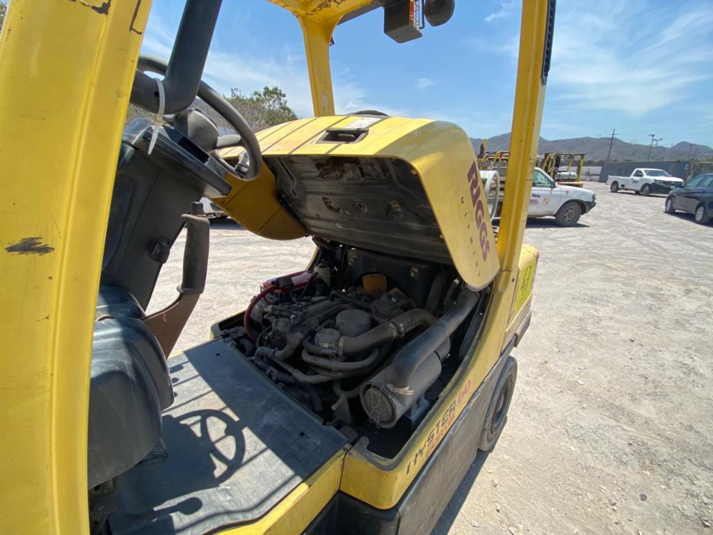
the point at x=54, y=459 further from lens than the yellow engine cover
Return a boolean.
False
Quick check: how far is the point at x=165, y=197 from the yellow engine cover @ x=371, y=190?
Around 65.9 cm.
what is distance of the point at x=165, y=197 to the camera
About 110.2 cm from the camera.
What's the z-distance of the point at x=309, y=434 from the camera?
I'd estimate 129.0 cm.
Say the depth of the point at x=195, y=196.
116.1 cm.
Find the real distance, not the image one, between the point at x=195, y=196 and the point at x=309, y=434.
They're about 80.0 cm apart.
